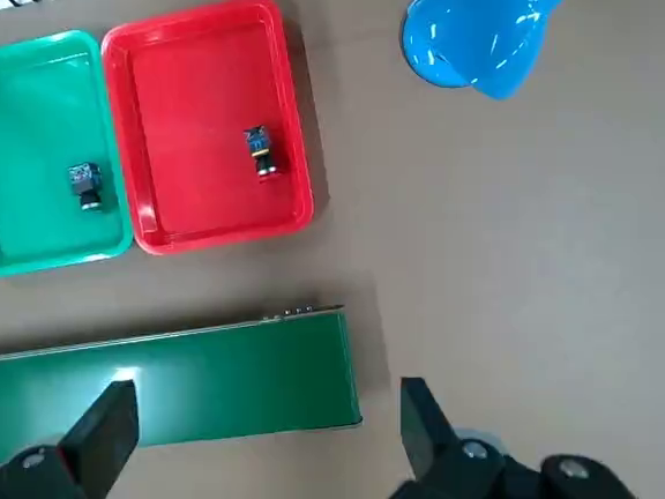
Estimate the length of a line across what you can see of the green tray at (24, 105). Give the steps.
Physical span ~ 33.2 cm
Edge pixels: (13, 44), (54, 266)
Span in the image = sqrt((54 - 13)**2 + (266 - 44)**2) = 226 px
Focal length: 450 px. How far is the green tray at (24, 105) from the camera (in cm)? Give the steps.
Distance = focal length * physical span / span in the image = 450 * 33.2 / 226 = 66.1 cm
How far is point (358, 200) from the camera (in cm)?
64.4
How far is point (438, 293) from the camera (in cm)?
64.0
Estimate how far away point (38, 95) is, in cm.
67.9
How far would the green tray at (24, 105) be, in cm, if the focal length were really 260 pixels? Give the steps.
Distance = focal length * physical span / span in the image = 260 * 33.2 / 226 = 38.2 cm
